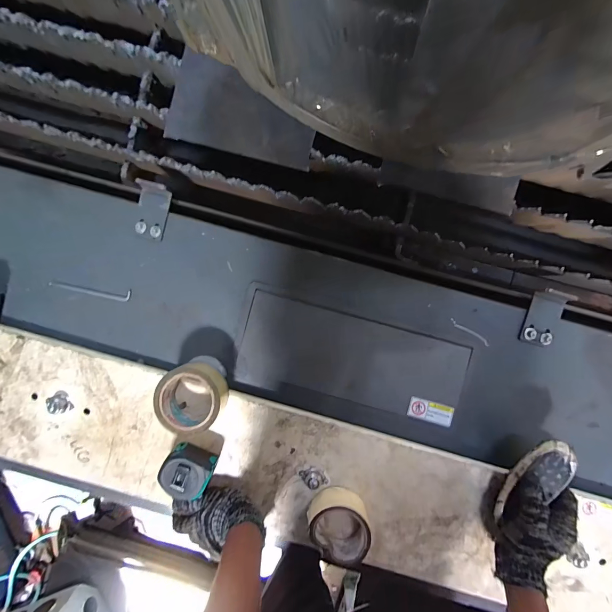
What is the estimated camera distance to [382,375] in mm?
536

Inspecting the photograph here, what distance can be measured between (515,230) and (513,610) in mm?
665

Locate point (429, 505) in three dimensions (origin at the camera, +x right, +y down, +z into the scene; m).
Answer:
(0.195, 0.314, 0.518)

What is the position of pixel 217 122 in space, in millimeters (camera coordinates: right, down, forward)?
(-139, -287, 514)

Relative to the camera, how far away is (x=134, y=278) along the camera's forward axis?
55.5 centimetres

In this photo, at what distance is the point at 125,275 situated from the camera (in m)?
0.555

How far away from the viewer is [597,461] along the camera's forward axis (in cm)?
53.3

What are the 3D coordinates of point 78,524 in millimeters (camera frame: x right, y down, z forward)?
(-936, 899, 1349)

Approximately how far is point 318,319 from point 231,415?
209 mm

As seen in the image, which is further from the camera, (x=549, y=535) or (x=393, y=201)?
(x=393, y=201)

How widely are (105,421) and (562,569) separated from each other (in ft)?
2.517

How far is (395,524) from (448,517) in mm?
83

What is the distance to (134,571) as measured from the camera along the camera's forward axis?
4.210 feet

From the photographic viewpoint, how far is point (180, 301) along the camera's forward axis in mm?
553

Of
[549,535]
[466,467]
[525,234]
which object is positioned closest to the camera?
[549,535]

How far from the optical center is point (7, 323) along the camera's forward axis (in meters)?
0.548

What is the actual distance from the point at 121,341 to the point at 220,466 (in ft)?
0.869

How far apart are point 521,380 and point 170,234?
621mm

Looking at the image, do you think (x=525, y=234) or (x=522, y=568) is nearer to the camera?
(x=522, y=568)

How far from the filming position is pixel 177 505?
515 millimetres

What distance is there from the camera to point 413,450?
518 mm

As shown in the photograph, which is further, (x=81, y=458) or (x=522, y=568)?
(x=81, y=458)

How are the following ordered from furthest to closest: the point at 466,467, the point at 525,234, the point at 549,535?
the point at 525,234, the point at 466,467, the point at 549,535
